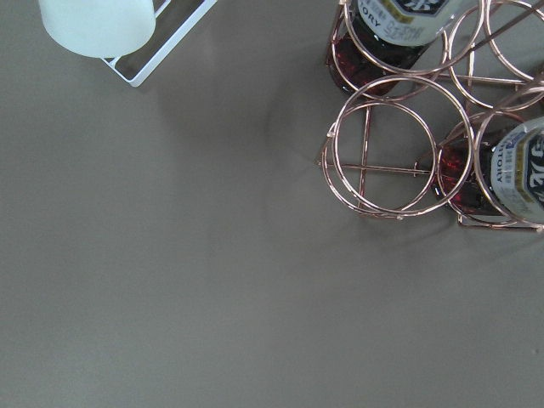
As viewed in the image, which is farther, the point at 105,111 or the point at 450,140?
the point at 105,111

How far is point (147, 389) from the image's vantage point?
35.8cm

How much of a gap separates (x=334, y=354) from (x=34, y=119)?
35.1 centimetres

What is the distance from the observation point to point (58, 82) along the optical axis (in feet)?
1.21

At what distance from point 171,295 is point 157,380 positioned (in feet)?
0.26

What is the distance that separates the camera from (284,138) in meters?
0.36

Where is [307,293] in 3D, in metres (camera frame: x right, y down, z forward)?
(0.031, 0.079, 0.357)

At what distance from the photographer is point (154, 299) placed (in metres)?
0.36

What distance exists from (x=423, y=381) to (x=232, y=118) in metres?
0.29

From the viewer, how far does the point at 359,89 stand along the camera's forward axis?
32.6cm

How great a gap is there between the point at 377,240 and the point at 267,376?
15.8cm

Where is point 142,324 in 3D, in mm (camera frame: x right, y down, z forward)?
(-118, 108, 360)

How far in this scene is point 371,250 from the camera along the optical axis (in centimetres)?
35.7

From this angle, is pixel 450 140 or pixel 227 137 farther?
pixel 227 137

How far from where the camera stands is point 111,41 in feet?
0.94

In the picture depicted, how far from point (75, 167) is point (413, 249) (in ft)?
1.05

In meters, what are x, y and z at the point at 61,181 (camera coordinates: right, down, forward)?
(-0.195, -0.023, 0.366)

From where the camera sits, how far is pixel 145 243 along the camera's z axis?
36.2 cm

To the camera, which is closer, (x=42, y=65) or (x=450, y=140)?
(x=450, y=140)

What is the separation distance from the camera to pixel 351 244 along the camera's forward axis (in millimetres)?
357

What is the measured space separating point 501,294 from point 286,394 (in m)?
0.21
